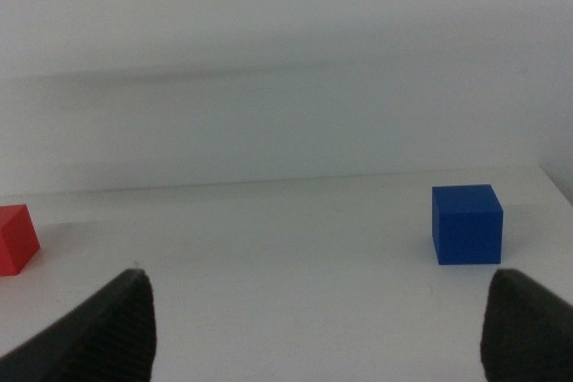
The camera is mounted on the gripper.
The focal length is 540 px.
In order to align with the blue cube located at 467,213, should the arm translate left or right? right
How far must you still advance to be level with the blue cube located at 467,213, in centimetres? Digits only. 30.0
